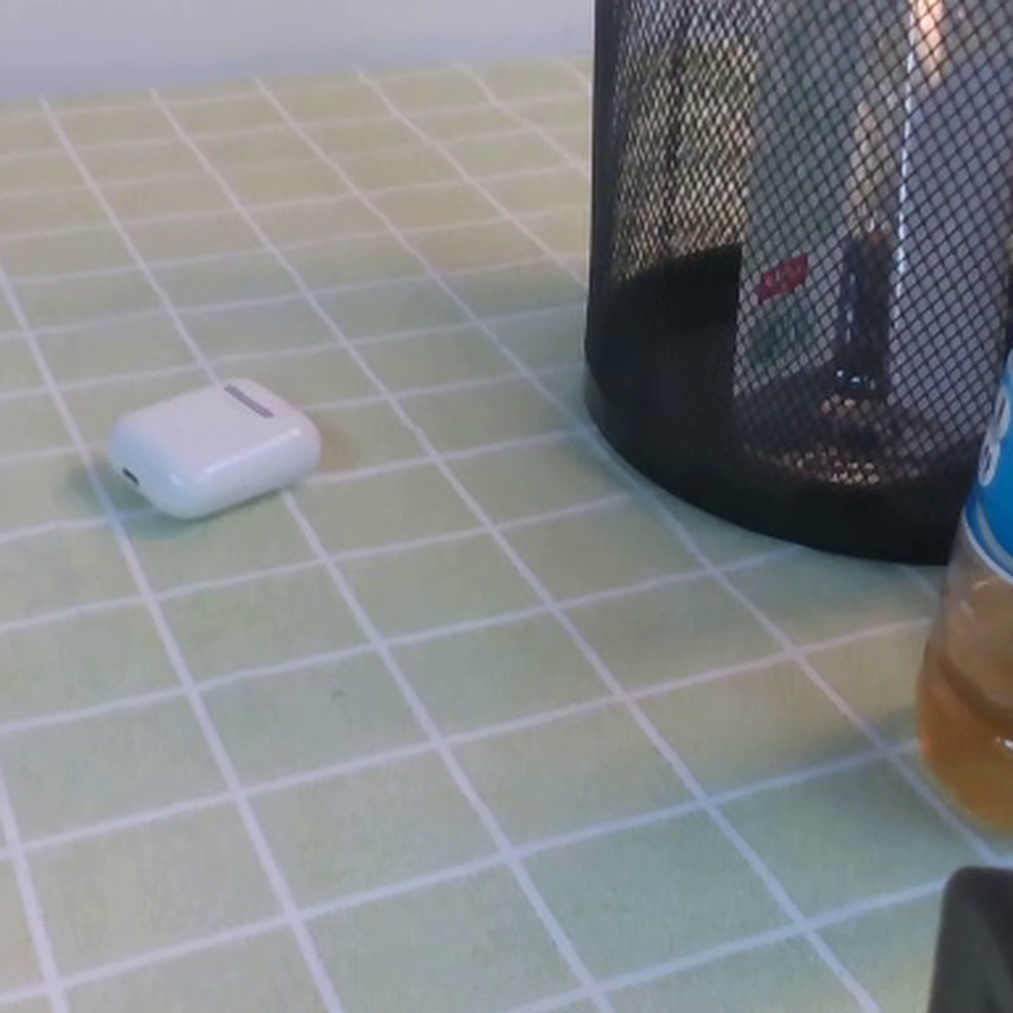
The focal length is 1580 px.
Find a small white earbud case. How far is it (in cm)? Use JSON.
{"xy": [219, 445], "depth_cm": 43.7}
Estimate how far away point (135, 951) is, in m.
0.32
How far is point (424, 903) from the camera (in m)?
0.33
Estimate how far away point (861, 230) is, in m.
0.40
